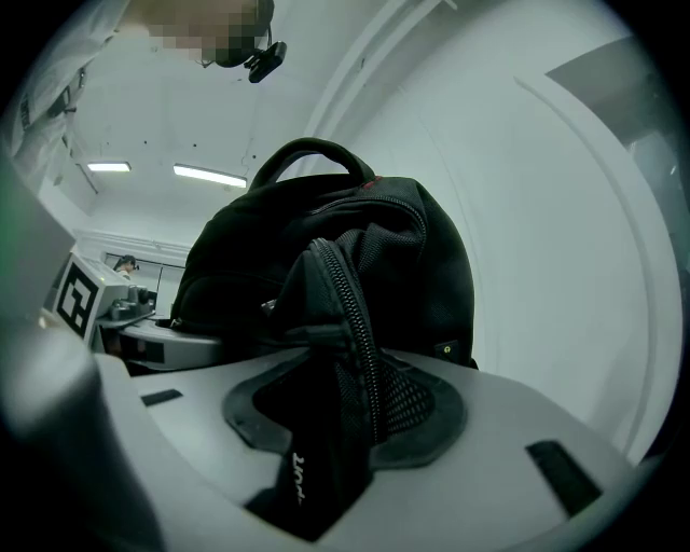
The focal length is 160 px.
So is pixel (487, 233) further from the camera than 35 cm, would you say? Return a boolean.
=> True
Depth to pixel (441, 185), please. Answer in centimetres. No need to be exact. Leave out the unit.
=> 60
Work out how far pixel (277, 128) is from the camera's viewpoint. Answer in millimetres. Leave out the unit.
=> 1684
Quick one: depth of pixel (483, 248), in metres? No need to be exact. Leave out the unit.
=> 0.45
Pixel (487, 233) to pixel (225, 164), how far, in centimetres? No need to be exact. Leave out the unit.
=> 342
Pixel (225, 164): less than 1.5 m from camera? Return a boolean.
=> False
